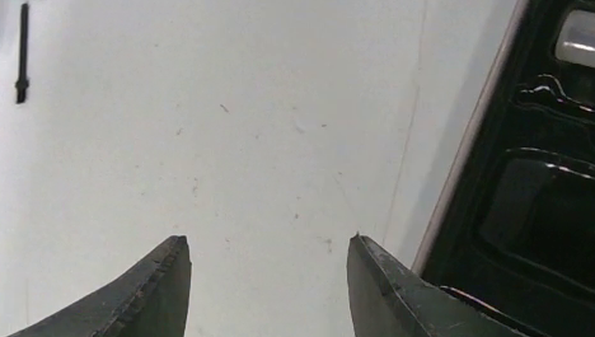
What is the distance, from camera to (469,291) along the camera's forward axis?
0.775 ft

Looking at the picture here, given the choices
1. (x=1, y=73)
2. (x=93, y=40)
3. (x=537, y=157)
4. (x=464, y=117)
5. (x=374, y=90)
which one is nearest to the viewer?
(x=537, y=157)

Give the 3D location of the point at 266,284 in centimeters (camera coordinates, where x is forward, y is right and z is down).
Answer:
(33.3, -1.9, 7.1)

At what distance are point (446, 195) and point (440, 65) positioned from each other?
0.293ft

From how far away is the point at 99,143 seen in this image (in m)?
0.39

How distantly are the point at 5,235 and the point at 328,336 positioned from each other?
11.06 inches

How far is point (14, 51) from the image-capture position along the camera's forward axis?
43.2 centimetres

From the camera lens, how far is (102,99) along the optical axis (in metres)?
0.39

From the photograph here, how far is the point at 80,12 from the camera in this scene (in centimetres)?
40.5

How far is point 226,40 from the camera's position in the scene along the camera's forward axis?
13.85 inches

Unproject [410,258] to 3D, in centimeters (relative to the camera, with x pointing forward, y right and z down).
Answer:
(29.9, 6.1, 4.9)

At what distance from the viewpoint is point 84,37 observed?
0.40 metres

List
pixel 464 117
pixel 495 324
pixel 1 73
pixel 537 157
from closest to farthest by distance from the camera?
pixel 495 324 < pixel 537 157 < pixel 464 117 < pixel 1 73

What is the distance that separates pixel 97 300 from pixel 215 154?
0.26 meters

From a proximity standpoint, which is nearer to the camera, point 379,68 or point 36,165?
point 379,68

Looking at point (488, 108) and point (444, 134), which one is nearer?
point (488, 108)

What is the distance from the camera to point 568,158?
0.732 feet

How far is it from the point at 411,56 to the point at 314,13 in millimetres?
65

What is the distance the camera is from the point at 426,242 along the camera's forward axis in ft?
0.84

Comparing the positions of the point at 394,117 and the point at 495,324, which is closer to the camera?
the point at 495,324

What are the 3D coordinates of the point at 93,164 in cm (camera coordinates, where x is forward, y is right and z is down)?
(39.3, -15.0, -0.3)

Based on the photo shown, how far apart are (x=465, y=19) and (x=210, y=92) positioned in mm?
160

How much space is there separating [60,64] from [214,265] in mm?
201
